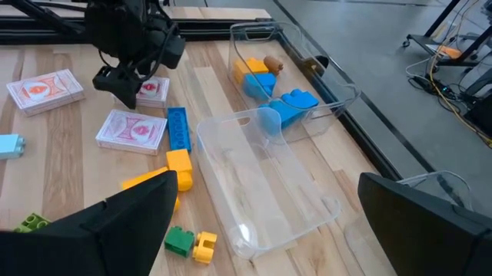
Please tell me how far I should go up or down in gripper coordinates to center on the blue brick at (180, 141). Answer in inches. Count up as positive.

-3.7

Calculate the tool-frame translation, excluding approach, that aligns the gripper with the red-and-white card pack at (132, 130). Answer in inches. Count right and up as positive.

-7.6, -2.9

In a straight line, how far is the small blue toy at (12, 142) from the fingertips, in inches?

16.2

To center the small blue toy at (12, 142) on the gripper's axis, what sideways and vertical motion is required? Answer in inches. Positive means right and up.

-13.3, -2.8

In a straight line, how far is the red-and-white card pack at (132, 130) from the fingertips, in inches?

13.8

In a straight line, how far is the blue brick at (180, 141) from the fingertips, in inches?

12.9

